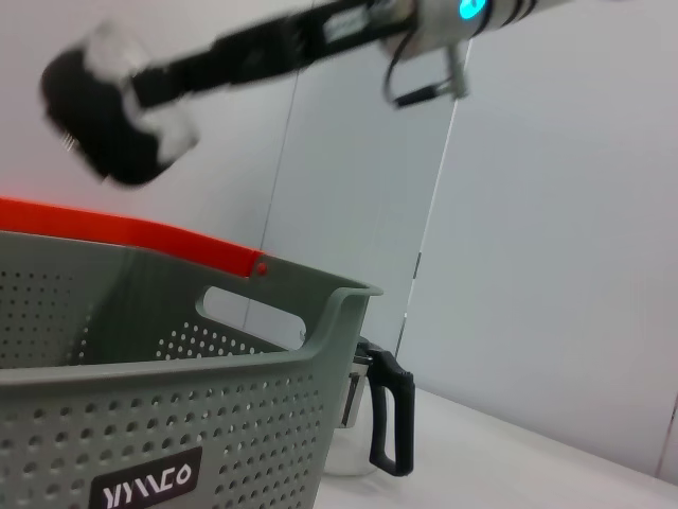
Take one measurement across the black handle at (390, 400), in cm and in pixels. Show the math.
Real span ≈ 10.9 cm
Endpoints: (387, 352), (395, 475)
Span in pixels = sqrt((395 - 387)^2 + (475 - 352)^2) = 123 px
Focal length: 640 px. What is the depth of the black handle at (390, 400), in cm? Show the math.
Distance = focal length * real span / span in pixels = 640 * 10.9 / 123 = 56.7 cm
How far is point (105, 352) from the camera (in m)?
0.529
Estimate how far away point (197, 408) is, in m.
0.295
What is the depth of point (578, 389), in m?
0.889
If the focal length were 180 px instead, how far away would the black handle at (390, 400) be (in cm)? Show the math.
Distance = focal length * real span / span in pixels = 180 * 10.9 / 123 = 16.0 cm
